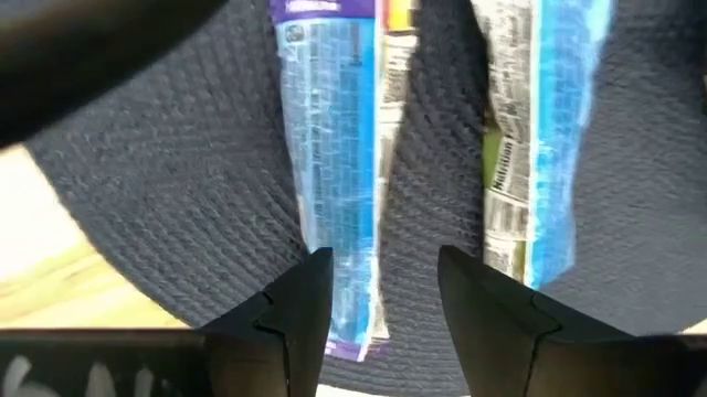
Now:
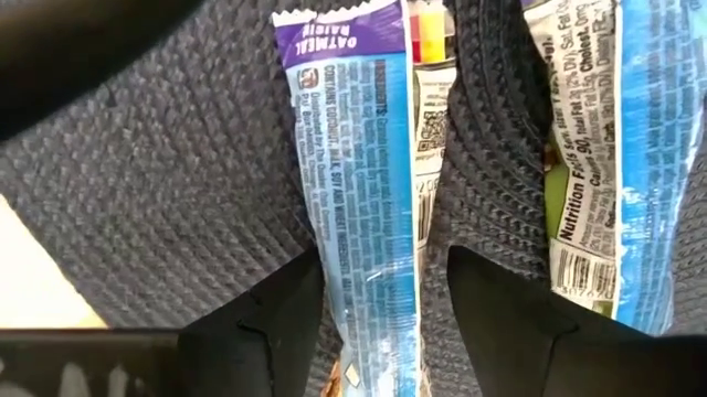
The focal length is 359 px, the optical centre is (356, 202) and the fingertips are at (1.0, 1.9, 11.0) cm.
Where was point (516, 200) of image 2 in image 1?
[461, 156]
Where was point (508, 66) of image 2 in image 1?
[458, 41]
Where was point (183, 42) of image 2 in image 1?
out of view
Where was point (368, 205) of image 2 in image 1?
[339, 142]
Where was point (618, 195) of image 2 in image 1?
[533, 149]
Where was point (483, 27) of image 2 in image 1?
[440, 6]
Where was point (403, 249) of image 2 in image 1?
[366, 181]
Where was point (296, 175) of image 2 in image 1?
[279, 120]
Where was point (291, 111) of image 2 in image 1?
[278, 61]
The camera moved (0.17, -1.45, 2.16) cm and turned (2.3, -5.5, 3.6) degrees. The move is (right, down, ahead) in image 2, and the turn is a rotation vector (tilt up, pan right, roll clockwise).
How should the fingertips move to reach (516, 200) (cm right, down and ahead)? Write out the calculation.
Same point in image 1: (461, 156)
Lens distortion: small
Corrected for the turn = (461, 156) rotated by (-2.3, 5.5, -3.6) degrees = (496, 162)
Parallax in y = 162 - 200 = -38 px
Pixels from centre = 162 - 202 = -40 px
Depth = (focal length × move down - pixels from centre × move ahead) / parallax = (359 × (-1.45) - (-40) × 2.16) / (-38) = (-520.55 - (-86.4)) / (-38) = -434.15 / (-38) = 11.4 cm
Right of the camera = (x - centre x) × depth / focal length = (516 - 356) × 11.4 / 359 = 5.1 cm
Down from the camera = (y - centre y) × depth / focal length = (200 - 202) × 11.4 / 359 = -0.1 cm
From the fingertips = (right, down, depth) - fingertips = (5.1, -0.1, 11.4) - (1.0, 1.9, 11.0) = (4.1, -2.0, 0.4) cm
Between the fingers? maybe
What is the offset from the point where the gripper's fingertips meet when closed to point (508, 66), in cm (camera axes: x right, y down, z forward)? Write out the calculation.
Same point in image 1: (458, 41)
Lens distortion: small
Corrected for the turn = (458, 41) rotated by (-2.3, 5.5, -3.6) degrees = (484, 46)
Parallax in x = 484 - 508 = -24 px
Pixels from centre = 484 - 356 = 128 px
Depth = (focal length × move right - pixels from centre × move ahead) / parallax = (359 × 0.17 - 128 × 2.16) / (-24) = (61.03 - 276.48) / (-24) = -215.45 / (-24) = 9.0 cm
Right of the camera = (x - centre x) × depth / focal length = (508 - 356) × 9.0 / 359 = 3.8 cm
Down from the camera = (y - centre y) × depth / focal length = (66 - 202) × 9.0 / 359 = -3.4 cm
From the fingertips = (right, down, depth) - fingertips = (3.8, -3.4, 9.0) - (1.0, 1.9, 11.0) = (2.8, -5.3, -2.0) cm
Between the fingers? no
